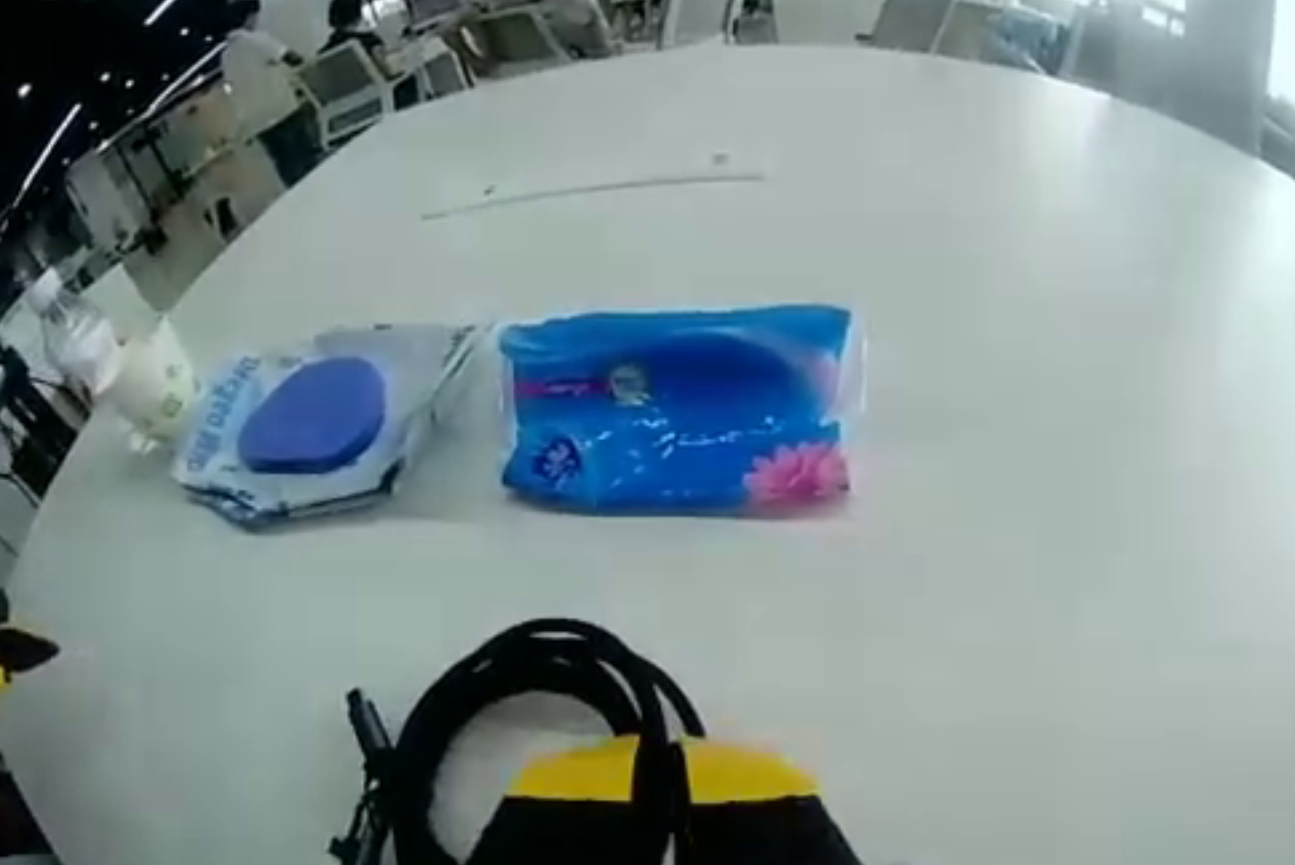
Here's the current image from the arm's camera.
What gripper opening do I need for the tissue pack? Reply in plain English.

The tissue pack is roughly 7.5 centimetres across.

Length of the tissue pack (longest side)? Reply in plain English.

The overall length of the tissue pack works out to 13.0 centimetres.

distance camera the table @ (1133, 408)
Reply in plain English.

The table is at a depth of 19.5 centimetres.

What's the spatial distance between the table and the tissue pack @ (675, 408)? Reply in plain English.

The Euclidean distance from the table to the tissue pack measures 21.6 centimetres.

